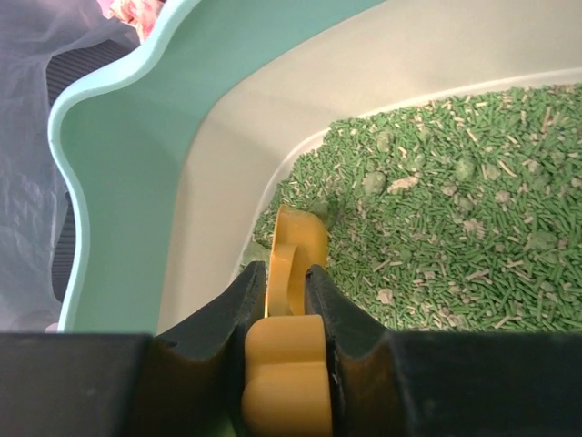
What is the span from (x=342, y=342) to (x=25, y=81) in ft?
0.844

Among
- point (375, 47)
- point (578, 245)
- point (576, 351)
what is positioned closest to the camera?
point (576, 351)

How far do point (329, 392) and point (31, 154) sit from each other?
0.741 feet

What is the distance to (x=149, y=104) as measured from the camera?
0.223 meters

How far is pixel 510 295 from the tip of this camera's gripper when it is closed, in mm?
109

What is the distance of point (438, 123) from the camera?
0.694 ft

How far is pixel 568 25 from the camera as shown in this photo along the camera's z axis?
0.481ft

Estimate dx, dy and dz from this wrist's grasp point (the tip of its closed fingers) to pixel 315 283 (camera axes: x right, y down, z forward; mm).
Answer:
(10, 0, -31)

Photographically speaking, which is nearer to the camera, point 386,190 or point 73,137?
point 73,137

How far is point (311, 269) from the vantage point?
0.134 m

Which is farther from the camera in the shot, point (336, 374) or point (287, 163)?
point (287, 163)

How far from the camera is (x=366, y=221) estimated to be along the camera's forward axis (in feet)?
0.793

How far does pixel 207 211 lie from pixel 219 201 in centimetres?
1.2

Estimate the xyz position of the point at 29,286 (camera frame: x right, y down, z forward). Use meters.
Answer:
(-0.165, 0.043, 0.246)

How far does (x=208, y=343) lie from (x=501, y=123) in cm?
17.8

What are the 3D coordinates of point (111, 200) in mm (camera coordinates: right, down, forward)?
(-105, -10, 230)

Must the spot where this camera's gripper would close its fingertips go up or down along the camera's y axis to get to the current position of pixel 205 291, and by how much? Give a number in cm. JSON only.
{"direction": "down", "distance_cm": 3.6}

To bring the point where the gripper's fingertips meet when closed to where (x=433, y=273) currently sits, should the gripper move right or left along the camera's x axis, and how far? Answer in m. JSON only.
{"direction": "right", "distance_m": 0.077}

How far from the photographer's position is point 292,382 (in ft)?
0.228

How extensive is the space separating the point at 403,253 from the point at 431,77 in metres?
0.094

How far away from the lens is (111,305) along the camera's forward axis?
241 mm

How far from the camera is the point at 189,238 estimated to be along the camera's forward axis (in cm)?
28.6

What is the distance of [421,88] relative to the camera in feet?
0.695

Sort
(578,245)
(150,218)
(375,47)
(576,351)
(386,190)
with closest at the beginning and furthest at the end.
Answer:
(576,351), (578,245), (375,47), (386,190), (150,218)

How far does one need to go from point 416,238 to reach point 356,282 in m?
0.047

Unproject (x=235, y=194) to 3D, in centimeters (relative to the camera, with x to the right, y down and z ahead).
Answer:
(-4.2, -1.8, 29.7)
